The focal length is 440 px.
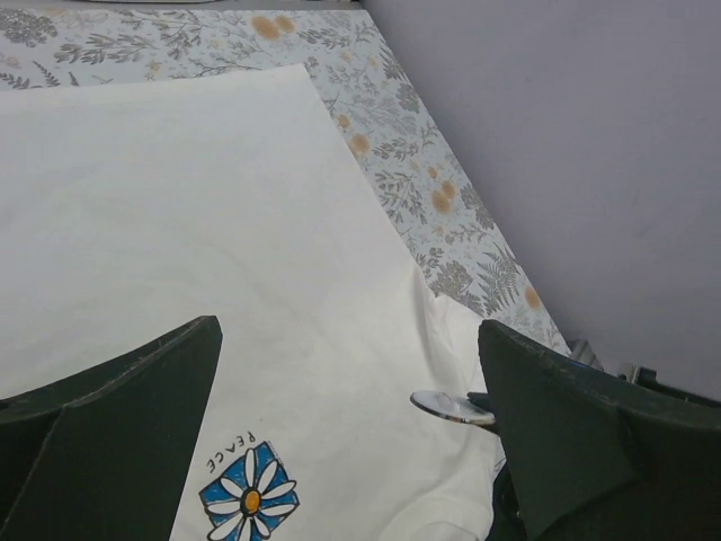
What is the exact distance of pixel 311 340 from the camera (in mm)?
473

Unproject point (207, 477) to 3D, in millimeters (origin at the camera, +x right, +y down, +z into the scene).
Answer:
(-121, 170, 369)

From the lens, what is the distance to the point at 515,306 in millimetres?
723

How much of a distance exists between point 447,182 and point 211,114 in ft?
1.300

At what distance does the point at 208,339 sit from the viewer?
0.140 metres

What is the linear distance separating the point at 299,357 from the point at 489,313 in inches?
13.57

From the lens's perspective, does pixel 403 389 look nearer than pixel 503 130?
Yes

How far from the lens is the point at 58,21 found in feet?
1.419

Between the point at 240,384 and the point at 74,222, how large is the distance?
203 mm

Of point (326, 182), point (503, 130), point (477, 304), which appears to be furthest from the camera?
point (503, 130)

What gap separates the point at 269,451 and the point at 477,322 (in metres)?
0.336

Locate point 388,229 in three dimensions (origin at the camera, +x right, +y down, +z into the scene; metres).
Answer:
(0.050, -0.062, 0.604)

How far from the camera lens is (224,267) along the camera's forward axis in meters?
0.445

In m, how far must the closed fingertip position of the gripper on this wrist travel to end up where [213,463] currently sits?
0.292

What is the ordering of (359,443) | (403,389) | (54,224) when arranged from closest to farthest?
(54,224) → (359,443) → (403,389)

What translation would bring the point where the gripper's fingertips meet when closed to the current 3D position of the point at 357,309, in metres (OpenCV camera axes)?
(0.008, 0.023, 0.375)

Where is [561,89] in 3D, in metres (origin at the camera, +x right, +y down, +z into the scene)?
(0.318, -0.280, 0.663)

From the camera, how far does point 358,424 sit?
471mm

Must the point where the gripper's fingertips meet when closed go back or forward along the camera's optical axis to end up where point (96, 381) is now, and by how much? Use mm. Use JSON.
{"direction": "back", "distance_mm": 61}

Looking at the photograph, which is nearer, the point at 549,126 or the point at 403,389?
the point at 403,389

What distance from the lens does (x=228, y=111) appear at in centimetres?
51.5

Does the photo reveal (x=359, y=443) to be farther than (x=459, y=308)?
No

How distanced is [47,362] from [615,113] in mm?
744

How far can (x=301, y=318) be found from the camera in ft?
1.561

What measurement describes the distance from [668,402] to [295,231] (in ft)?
1.495

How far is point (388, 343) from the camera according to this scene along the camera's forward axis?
0.533m

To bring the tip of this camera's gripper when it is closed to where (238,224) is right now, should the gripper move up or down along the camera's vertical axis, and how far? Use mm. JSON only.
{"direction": "up", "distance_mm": 71}
